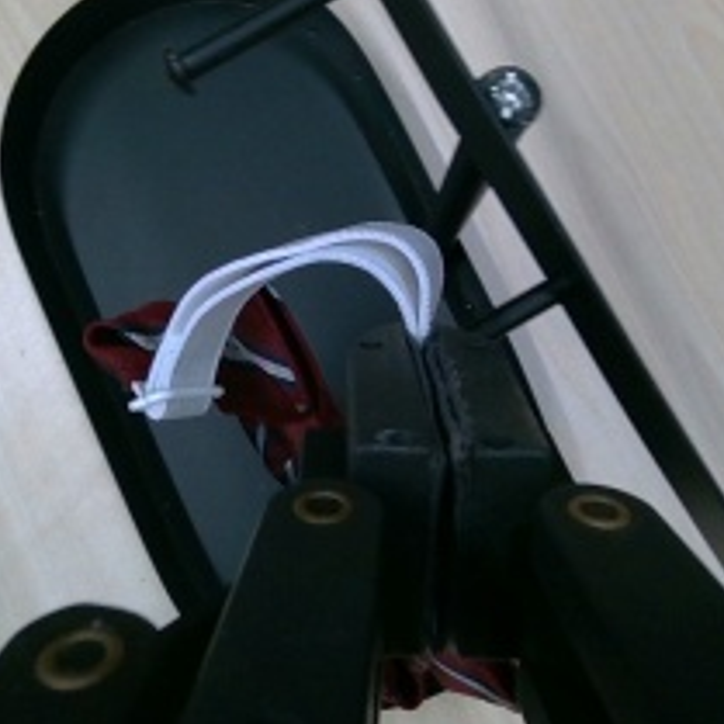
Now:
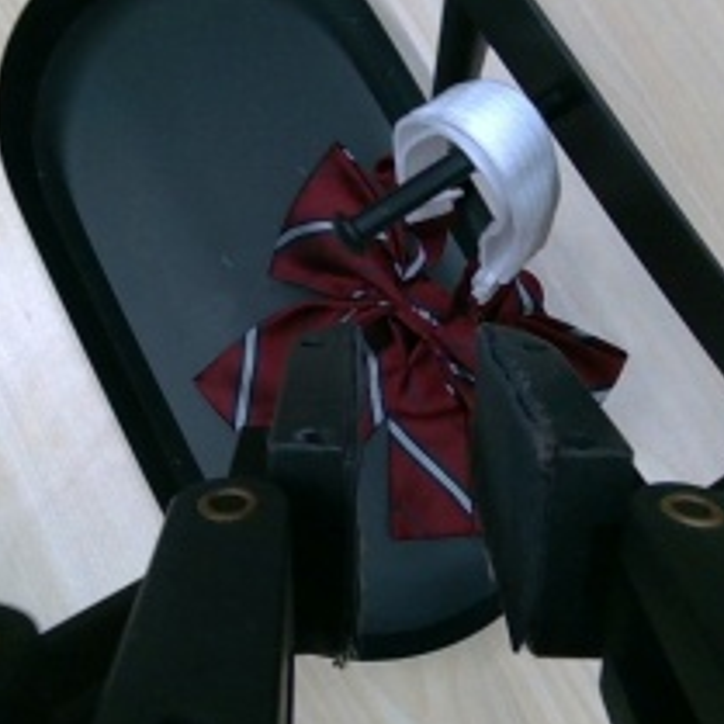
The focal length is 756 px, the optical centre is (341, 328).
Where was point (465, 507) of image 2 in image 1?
hidden
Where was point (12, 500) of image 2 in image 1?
[0, 535]
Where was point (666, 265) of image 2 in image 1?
moved
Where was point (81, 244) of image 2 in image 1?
[78, 285]
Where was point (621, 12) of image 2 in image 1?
[618, 85]
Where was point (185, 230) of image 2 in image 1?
[182, 277]
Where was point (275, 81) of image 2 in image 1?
[278, 134]
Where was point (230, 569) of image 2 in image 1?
on the gripper
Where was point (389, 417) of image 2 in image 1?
hidden
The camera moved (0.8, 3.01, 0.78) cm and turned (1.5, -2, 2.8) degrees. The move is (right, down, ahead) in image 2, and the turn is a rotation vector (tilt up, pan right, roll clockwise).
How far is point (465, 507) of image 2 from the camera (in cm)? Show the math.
Same point in image 1: hidden, so can't triangulate
Depth by eye ≈ 28.1 cm
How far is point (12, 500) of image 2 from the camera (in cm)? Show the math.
Same point in image 1: (0, 535)
Lens distortion: small
With the camera's turn undone = (0, 535) rotated by (-1.5, 2, -2.8) degrees = (40, 569)
Shift in y = 569 − 500 = 69 px
Pixels from centre = 569 − 328 = 241 px
Depth = (focal length × move down − pixels from centre × move ahead) ÷ shift = (756 × 3.01 − 241 × 0.78) ÷ 69 = (2275.56 − 187.98) ÷ 69 = 2087.58 ÷ 69 = 30.3 cm
